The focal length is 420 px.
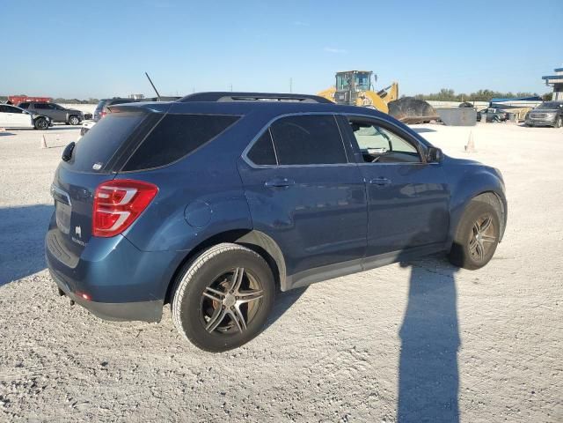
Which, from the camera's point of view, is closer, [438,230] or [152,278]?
[152,278]

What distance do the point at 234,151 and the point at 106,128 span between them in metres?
1.03

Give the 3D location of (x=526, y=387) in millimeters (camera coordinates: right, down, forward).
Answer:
(1593, 1141, 2729)

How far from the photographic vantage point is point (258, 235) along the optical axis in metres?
3.17

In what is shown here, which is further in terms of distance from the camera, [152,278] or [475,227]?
[475,227]

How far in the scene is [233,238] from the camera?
3.14 meters

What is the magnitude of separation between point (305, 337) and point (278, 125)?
5.56 ft

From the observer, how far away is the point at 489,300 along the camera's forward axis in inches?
155

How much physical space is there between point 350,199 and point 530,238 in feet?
12.1

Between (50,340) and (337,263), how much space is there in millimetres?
2353

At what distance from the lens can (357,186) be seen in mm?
3568

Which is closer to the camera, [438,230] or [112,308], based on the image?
[112,308]

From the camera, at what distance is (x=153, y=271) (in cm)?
276

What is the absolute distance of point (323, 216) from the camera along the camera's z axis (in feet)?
11.1

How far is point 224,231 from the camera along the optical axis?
2.96 meters

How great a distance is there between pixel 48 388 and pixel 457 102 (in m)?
85.7

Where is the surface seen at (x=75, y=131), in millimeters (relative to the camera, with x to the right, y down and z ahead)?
(-12739, -4916, 25906)

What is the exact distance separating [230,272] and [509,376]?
80.6 inches

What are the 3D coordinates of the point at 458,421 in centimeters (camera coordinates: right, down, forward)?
(103, 122, 244)

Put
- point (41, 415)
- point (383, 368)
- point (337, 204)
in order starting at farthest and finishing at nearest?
point (337, 204)
point (383, 368)
point (41, 415)

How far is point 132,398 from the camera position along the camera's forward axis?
2.62 m

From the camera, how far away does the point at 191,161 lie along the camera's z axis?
2.91 m

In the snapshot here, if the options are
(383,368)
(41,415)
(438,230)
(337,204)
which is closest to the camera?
(41,415)
